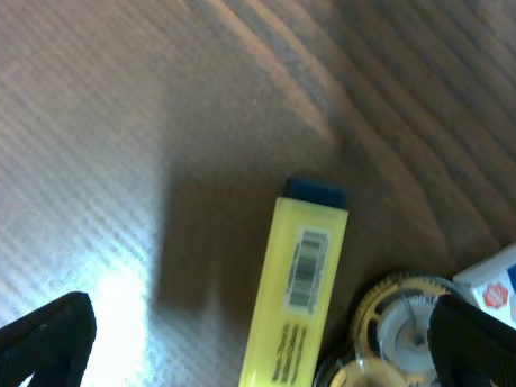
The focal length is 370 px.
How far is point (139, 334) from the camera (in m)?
0.137
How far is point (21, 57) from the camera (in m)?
0.136
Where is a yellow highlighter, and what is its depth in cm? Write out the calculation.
Pixel: (309, 212)
Endpoints: (260, 280), (329, 294)
Size in the image = √((329 - 260)² + (294 - 280)²) = 70 px
Physical size ≈ 2.4 cm
Distance = focal length × physical size / size in the image = 370 × 2.4 / 70 = 12.7 cm
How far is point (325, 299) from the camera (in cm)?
12.6
